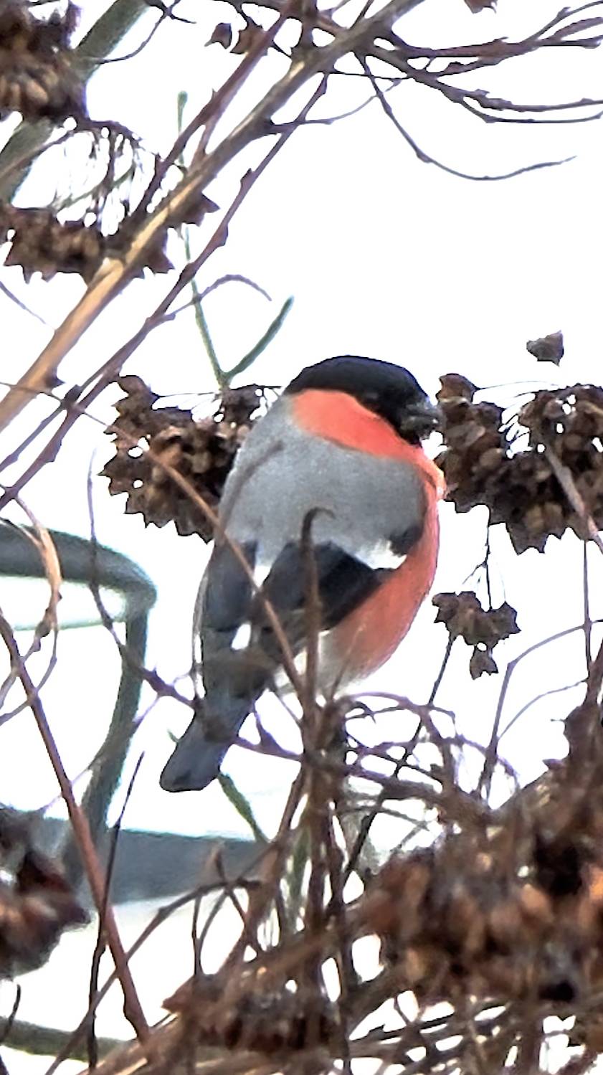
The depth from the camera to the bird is 68.8cm.
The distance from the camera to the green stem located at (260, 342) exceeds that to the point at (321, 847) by 22.5cm.
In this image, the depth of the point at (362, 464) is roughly 72.8cm.
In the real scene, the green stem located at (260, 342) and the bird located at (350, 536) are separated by 9.2cm, point to point.
